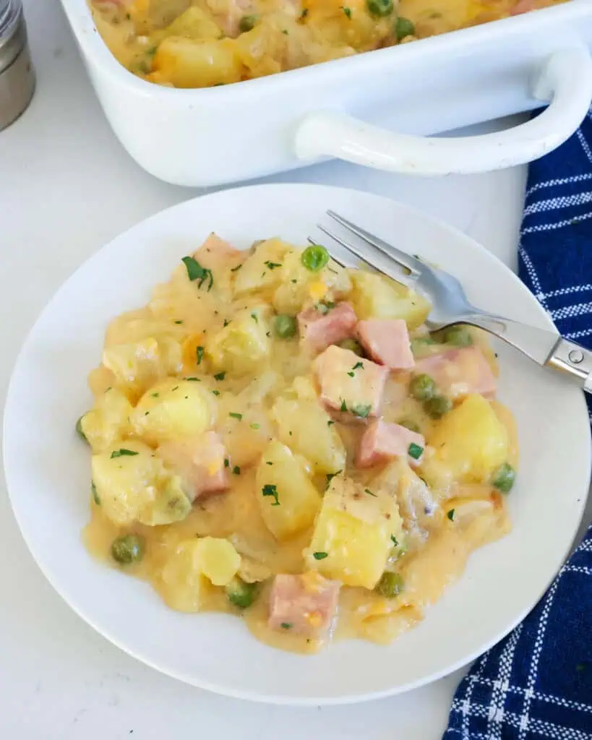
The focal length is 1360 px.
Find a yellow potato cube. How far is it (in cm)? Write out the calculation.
Position in the image: (353, 532)
Opposite edges: (344, 582), (362, 485)
Span in the image = sqrt((362 - 344)^2 + (582 - 485)^2) = 99 px
Actual span ≈ 3.1 cm
Depth = focal length * actual span / span in the image = 1360 * 3.1 / 99 = 42.6 cm
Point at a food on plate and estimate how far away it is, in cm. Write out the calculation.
Position in the image: (294, 445)
Opposite edges: (91, 382), (505, 512)
Span in the image = sqrt((505 - 91)^2 + (512 - 382)^2) = 434 px
Actual span ≈ 14.7 cm
Depth = focal length * actual span / span in the image = 1360 * 14.7 / 434 = 46.1 cm
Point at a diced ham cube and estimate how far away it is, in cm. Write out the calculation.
Position in the image: (460, 372)
Opposite edges: (416, 363), (496, 380)
Span in the image = sqrt((496 - 416)^2 + (380 - 363)^2) = 82 px
Actual span ≈ 2.9 cm
Depth = focal length * actual span / span in the image = 1360 * 2.9 / 82 = 48.1 cm
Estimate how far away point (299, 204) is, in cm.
53.0
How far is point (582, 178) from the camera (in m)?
0.56
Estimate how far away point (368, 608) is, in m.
0.44
